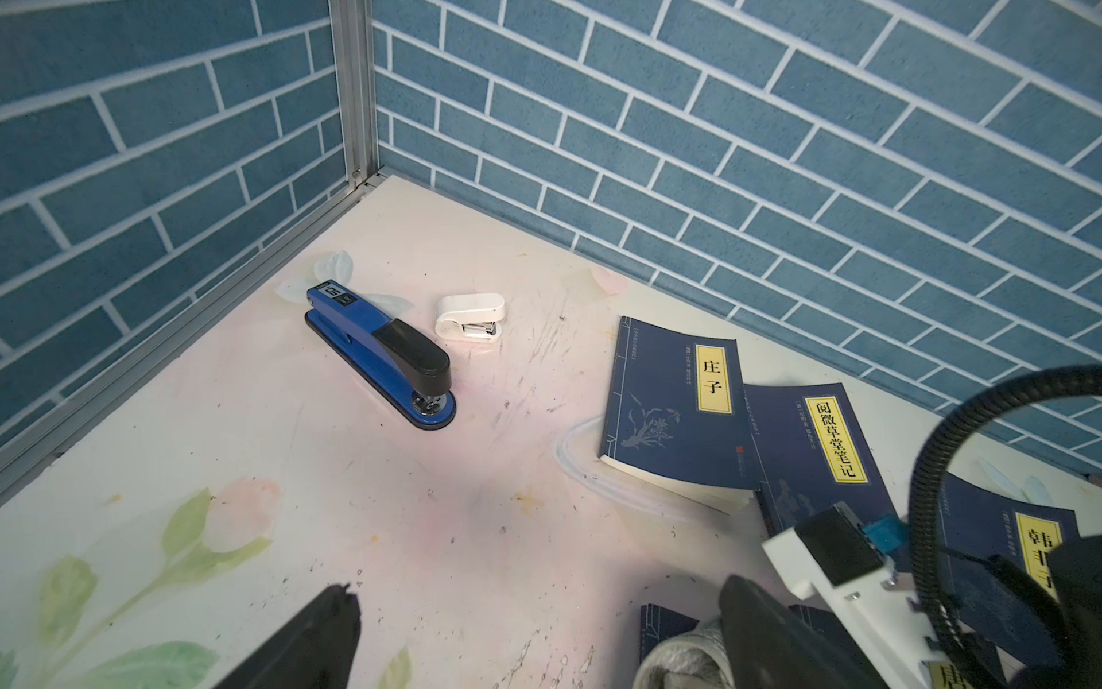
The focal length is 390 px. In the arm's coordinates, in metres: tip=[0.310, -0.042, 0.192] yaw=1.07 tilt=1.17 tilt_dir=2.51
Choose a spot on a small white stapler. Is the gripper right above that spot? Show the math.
Small white stapler: pixel (470, 316)
Going straight down, the gripper lands at: (446, 656)
Offset right in the picture ≈ -0.017 m, ignoring height (the point only appears right of the landing spot because of the viewpoint)
Offset up in the picture ≈ 0.238 m
Picture right, in the arm's axes = (cos(yaw), sin(yaw)) = (cos(1.07), sin(1.07)) = (0.480, 0.877)
Picture up, in the arm's axes = (-sin(yaw), cos(yaw)) = (-0.877, 0.480)
Move = offset right × picture right + offset up × picture up = -0.017 × (0.480, 0.877) + 0.238 × (-0.877, 0.480) = (-0.217, 0.099) m
Goal = tip + move = (0.310, -0.042) + (-0.217, 0.099) = (0.093, 0.057) m
Distance to move = √((-0.217)² + 0.099²) = 0.239 m
Lined up (within 0.02 m)? 0.239 ≥ 0.02, so no
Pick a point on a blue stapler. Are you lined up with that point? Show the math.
Blue stapler: pixel (380, 352)
Going straight down, the gripper lands at: (446, 656)
Offset right in the picture ≈ -0.081 m
Offset up in the picture ≈ 0.177 m
Picture right, in the arm's axes = (cos(yaw), sin(yaw)) = (cos(1.07), sin(1.07)) = (0.480, 0.877)
Picture up, in the arm's axes = (-sin(yaw), cos(yaw)) = (-0.877, 0.480)
Move = offset right × picture right + offset up × picture up = -0.081 × (0.480, 0.877) + 0.177 × (-0.877, 0.480) = (-0.194, 0.014) m
Goal = tip + move = (0.310, -0.042) + (-0.194, 0.014) = (0.116, -0.028) m
Distance to move = √((-0.194)² + 0.014²) = 0.195 m
Lined up (within 0.02 m)? 0.195 ≥ 0.02, so no
